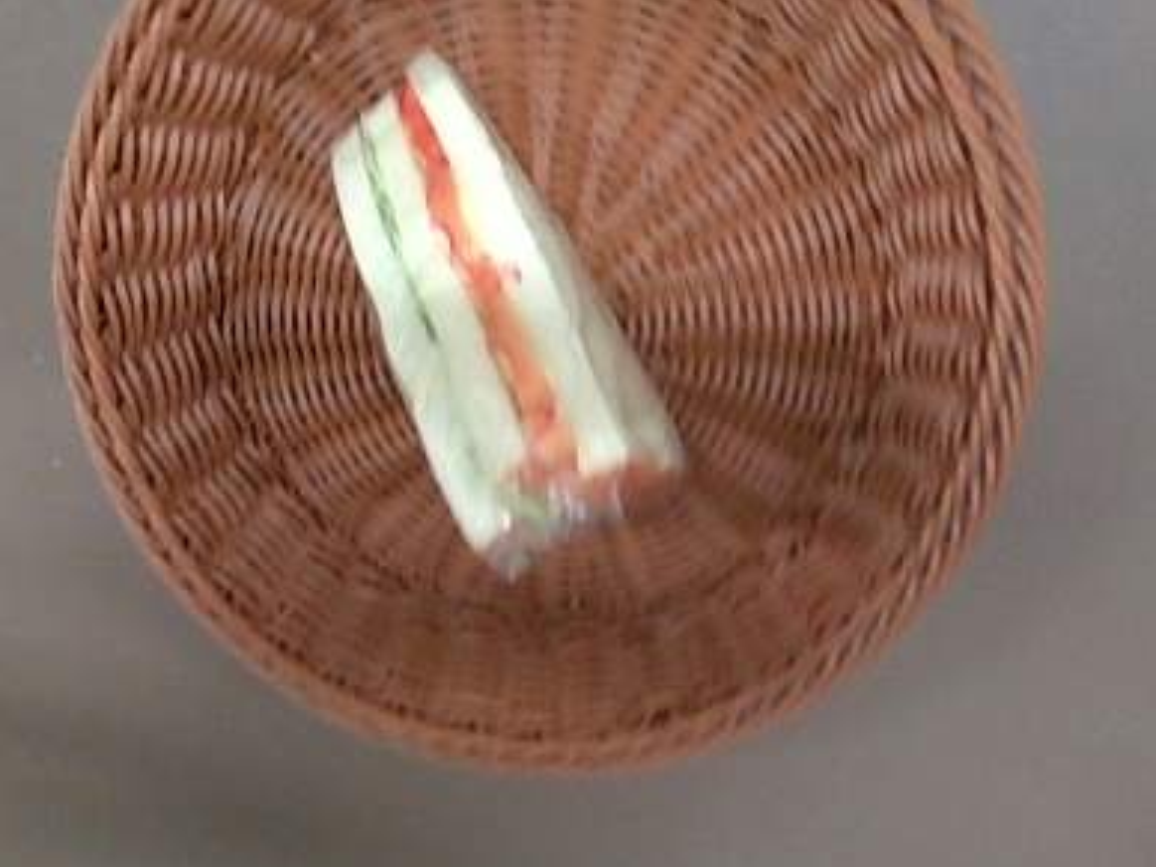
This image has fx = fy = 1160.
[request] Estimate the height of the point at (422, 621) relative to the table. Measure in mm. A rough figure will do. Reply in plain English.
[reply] Its height is 20 mm.
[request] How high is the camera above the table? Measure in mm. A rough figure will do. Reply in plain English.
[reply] The camera is at 396 mm.
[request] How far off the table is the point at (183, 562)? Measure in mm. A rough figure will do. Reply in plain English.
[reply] Its height is 55 mm.
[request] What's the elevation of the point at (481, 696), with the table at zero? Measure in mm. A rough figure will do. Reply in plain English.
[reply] Its height is 40 mm.
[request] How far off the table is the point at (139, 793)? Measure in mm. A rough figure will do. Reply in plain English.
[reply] Its height is 0 mm.
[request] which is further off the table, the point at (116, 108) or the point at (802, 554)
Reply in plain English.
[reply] The point at (116, 108) is higher.
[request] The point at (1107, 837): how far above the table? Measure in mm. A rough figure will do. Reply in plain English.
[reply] It's 0 mm up.
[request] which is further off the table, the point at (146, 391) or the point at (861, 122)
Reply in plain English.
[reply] It's the point at (146, 391).
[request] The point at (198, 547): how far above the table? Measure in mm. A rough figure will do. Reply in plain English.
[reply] It's 47 mm up.
